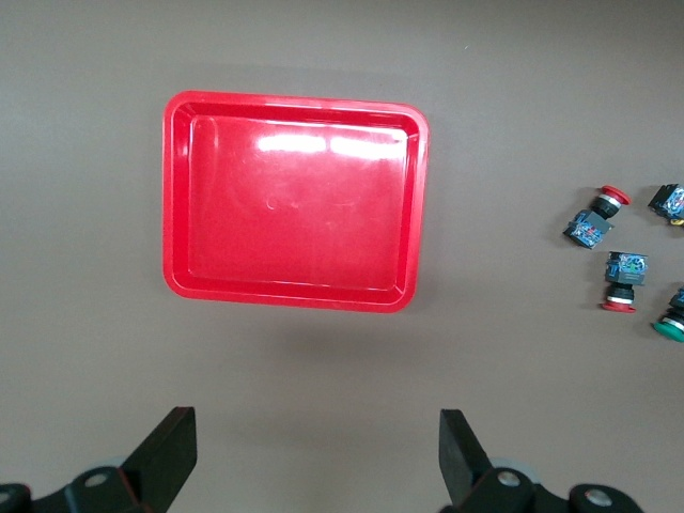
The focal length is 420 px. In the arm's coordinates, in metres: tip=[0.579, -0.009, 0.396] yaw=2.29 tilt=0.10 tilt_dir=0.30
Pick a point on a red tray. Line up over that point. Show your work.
Red tray: at (293, 195)
Spot straight below the gripper: (349, 254)
Offset right in the image ≈ -0.074 m
Offset up in the image ≈ 0.081 m
Image right, in the arm's axes = (cos(yaw), sin(yaw)) = (cos(2.29), sin(2.29)) = (-0.659, 0.752)
Image up, in the arm's axes = (-sin(yaw), cos(yaw)) = (-0.752, -0.659)
Move = offset right · image right + offset up · image up = -0.074 · (-0.659, 0.752) + 0.081 · (-0.752, -0.659) = (-0.012, -0.109) m
Goal = tip + move = (0.579, -0.009) + (-0.012, -0.109) = (0.567, -0.118) m
Distance to move = √((-0.012)² + (-0.109)²) = 0.110 m
Already lined up (within 0.02 m)? 0.110 ≥ 0.02, so no
